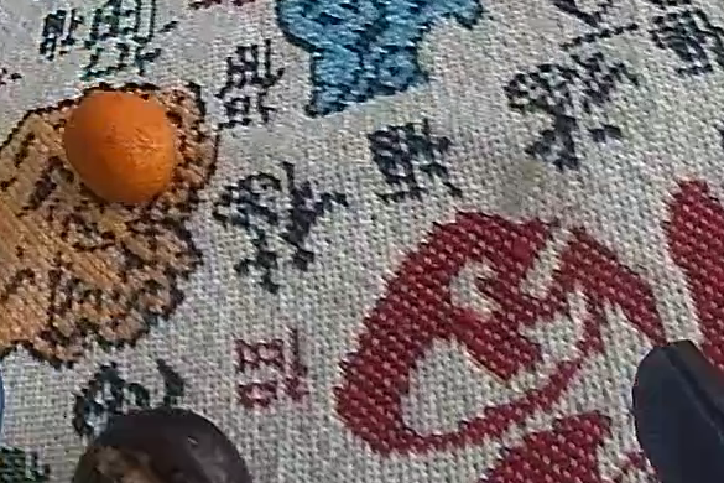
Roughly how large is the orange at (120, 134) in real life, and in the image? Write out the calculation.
Real span: about 3.0 cm
Endpoints: (120, 91), (120, 202)
Apparent span = 202 - 91 = 111 px
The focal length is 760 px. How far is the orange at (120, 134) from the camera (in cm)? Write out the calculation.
Distance from the camera = focal length * real span / apparent span = 760 * 3.0 / 111 = 20.5 cm
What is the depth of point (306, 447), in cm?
16.3
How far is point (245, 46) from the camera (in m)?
0.230
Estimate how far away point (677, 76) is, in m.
0.178
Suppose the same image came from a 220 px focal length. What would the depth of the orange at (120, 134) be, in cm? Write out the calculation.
Distance from the camera = focal length * real span / apparent span = 220 * 3.0 / 111 = 5.9 cm
